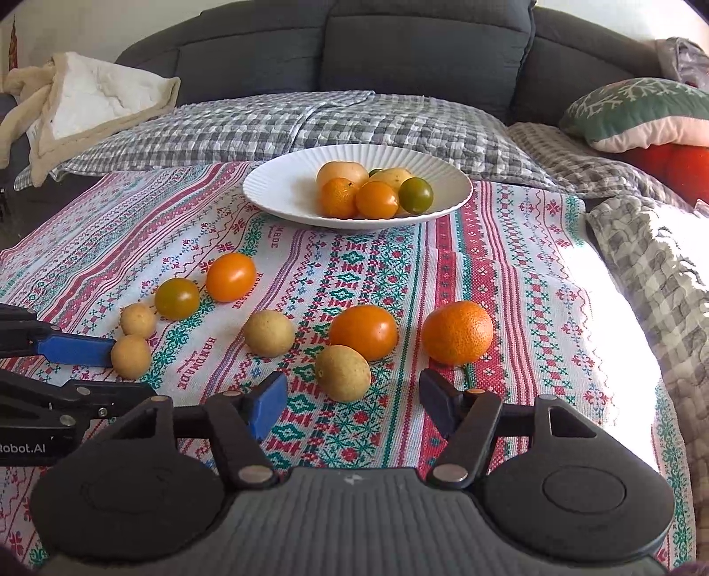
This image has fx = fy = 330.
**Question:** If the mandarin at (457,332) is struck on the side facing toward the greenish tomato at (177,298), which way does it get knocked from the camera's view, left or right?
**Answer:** right

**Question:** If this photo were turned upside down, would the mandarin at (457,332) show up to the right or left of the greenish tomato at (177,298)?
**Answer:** left

